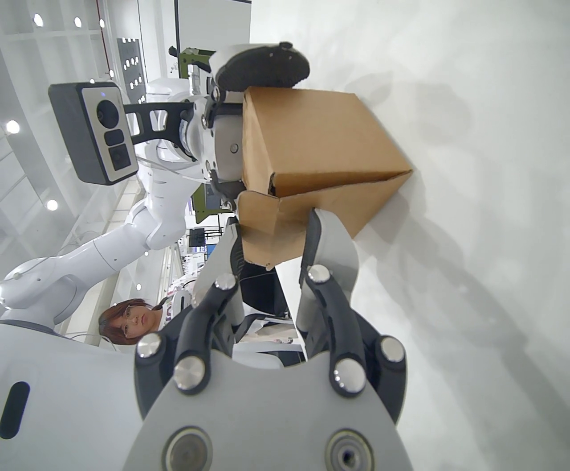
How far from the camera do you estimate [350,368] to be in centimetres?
5.6

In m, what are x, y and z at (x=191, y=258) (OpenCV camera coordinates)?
(-2.329, 0.916, 5.374)

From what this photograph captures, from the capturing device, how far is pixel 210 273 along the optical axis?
94 millimetres

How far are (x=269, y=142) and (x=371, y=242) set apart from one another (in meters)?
0.100

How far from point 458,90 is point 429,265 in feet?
0.274

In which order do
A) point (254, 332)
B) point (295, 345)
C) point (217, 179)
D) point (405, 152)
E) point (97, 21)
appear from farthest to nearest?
point (97, 21)
point (254, 332)
point (295, 345)
point (217, 179)
point (405, 152)

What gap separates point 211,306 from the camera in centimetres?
7.6

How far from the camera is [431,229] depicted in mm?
107

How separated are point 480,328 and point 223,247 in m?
0.123

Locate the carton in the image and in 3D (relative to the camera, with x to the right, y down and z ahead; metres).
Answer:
(321, 137), at (0.021, -0.046, 0.115)

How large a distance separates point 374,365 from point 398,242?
0.278ft

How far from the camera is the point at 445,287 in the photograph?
101 millimetres

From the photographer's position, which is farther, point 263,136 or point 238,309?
point 263,136

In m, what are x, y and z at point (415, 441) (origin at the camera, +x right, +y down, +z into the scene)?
(0.087, 0.142, 0.121)

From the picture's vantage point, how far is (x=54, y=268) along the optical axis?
40.4cm

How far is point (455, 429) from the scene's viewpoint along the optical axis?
0.095 metres

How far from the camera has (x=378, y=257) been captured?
0.481 feet
